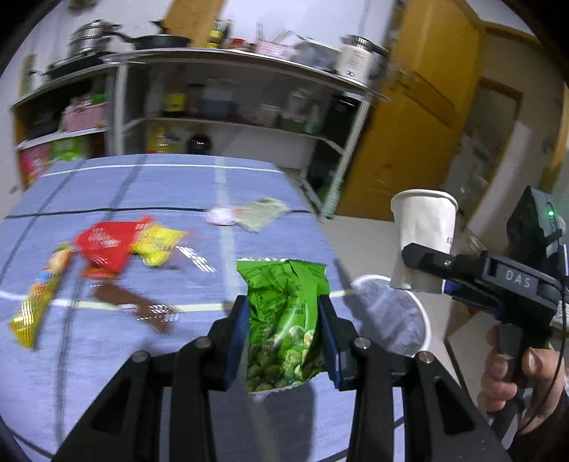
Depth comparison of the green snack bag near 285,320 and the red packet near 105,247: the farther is the red packet.
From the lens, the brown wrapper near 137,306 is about 16.0 cm away.
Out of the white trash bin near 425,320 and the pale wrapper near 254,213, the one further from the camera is the white trash bin.
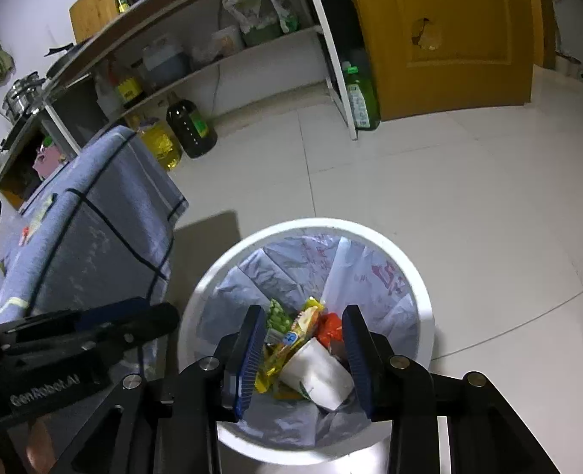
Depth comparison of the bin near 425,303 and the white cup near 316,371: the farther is the white cup.
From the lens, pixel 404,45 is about 64.6 cm away.
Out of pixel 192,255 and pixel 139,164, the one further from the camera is pixel 192,255.
